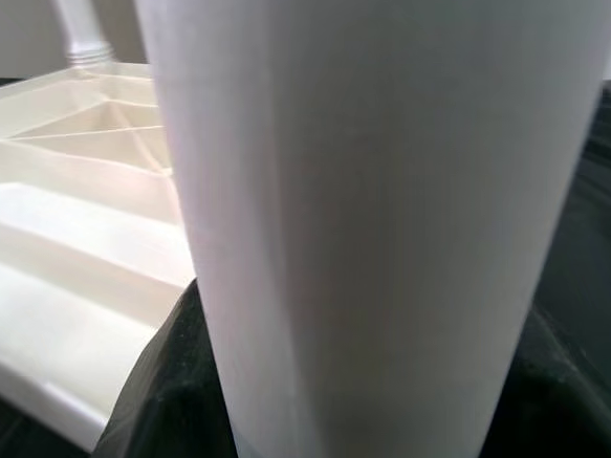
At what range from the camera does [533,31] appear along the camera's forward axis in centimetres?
4.3

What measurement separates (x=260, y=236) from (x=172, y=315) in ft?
0.089

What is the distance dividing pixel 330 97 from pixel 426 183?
14mm

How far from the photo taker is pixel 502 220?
2.09 inches

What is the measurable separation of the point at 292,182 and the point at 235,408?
0.034m

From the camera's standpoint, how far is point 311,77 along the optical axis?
0.043 m

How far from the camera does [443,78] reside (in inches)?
1.69

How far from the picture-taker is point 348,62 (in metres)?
0.042

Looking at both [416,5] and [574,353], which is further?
[574,353]

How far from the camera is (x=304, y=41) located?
4.1 centimetres

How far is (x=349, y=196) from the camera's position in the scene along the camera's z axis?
0.158 ft

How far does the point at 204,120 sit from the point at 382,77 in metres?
0.021

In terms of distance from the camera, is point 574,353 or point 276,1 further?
point 574,353

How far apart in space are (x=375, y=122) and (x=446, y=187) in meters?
0.011

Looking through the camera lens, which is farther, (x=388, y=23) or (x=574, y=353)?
(x=574, y=353)

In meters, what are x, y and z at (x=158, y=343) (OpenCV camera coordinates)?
(-0.022, 0.017, 0.064)

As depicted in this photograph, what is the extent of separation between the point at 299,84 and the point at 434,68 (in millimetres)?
14

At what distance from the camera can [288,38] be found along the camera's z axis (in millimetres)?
42

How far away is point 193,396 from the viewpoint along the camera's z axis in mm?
57

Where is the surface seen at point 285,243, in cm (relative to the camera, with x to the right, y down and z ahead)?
(-0.2, 0.2, 5.2)

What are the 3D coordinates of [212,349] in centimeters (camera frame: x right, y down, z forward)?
(-1.4, 1.7, 6.2)
